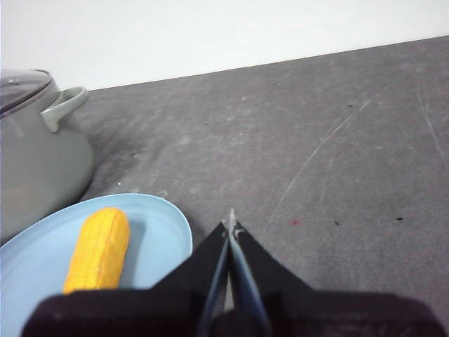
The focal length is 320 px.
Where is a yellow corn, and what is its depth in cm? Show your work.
Location: (95, 267)
Edge pixels: (75, 246), (123, 260)
Size in pixels = √((123 − 75)² + (260 − 246)²) = 50 px
Actual size ≈ 4.1 cm
Depth = focal length × actual size / size in pixels = 320 × 4.1 / 50 = 26.2 cm
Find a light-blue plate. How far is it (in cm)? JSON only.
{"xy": [36, 255], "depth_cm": 31.3}
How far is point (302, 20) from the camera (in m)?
0.68
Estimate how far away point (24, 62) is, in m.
0.81
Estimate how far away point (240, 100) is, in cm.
58.7
